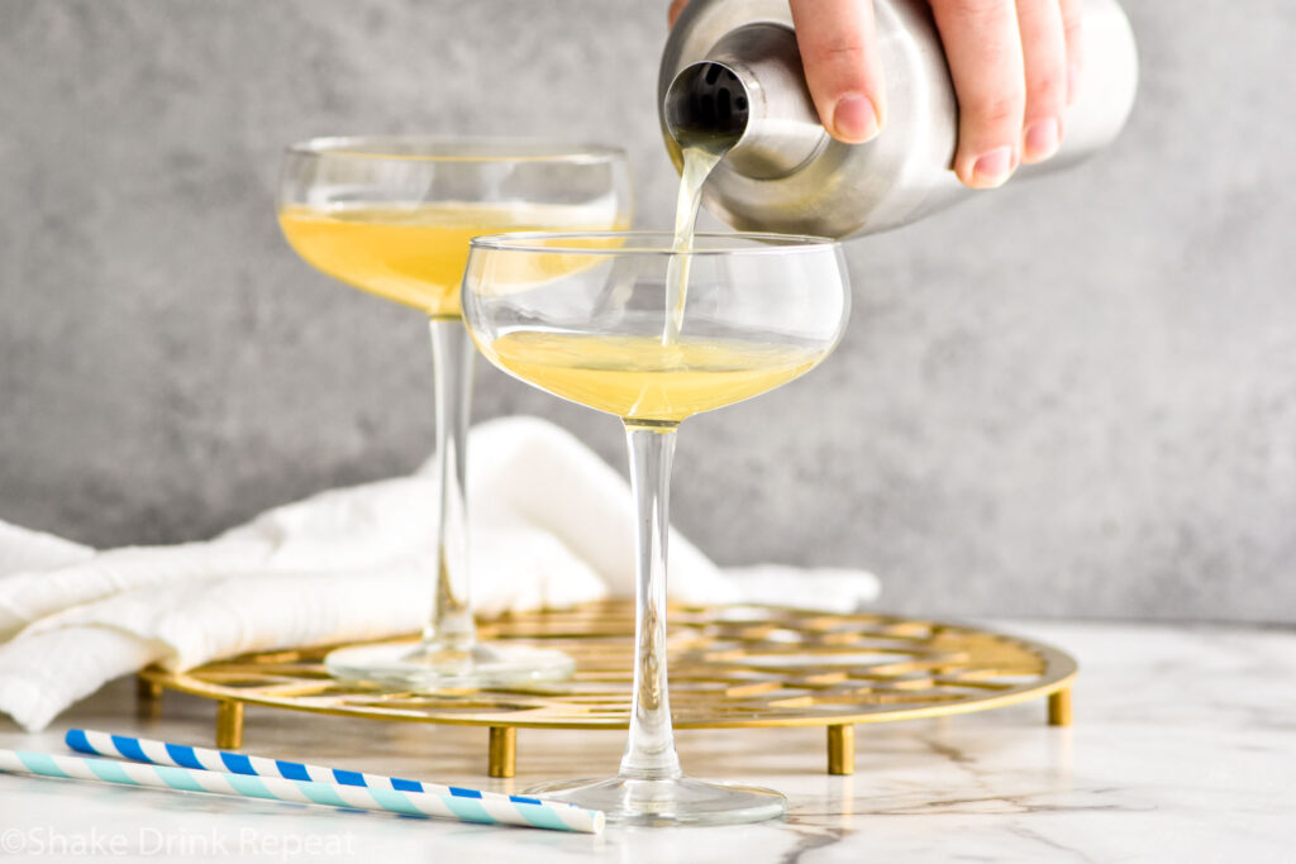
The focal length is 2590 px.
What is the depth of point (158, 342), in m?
1.07
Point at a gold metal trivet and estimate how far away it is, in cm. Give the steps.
Pixel: (704, 679)
Edges: (141, 692), (1073, 666)
Span in pixels = sqrt((1073 - 141)**2 + (692 - 666)**2) = 932 px
Actual span ~ 28.8 cm
Depth = focal length * actual span / span in pixels = 2590 * 28.8 / 932 = 80.0 cm
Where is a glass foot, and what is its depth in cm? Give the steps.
Pixel: (667, 801)
Edges: (528, 793), (785, 808)
Span in pixels = sqrt((785 - 528)**2 + (808 - 793)**2) = 257 px
Actual span ~ 6.5 cm
Depth = focal length * actual span / span in pixels = 2590 * 6.5 / 257 = 65.5 cm
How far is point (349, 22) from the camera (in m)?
1.06
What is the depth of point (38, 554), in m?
0.90
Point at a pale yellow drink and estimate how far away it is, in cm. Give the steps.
Pixel: (419, 242)
Edges: (298, 253), (624, 224)
Span in pixels = sqrt((624 - 298)**2 + (253 - 224)**2) = 327 px
Actual span ~ 10.5 cm
Depth = focal length * actual span / span in pixels = 2590 * 10.5 / 327 = 83.2 cm
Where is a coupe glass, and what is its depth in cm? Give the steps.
Pixel: (654, 382)
Edges: (644, 232), (665, 822)
Span in pixels = sqrt((665 - 644)**2 + (822 - 232)**2) = 590 px
Actual span ~ 14.7 cm
Depth = focal length * actual span / span in pixels = 2590 * 14.7 / 590 = 64.5 cm
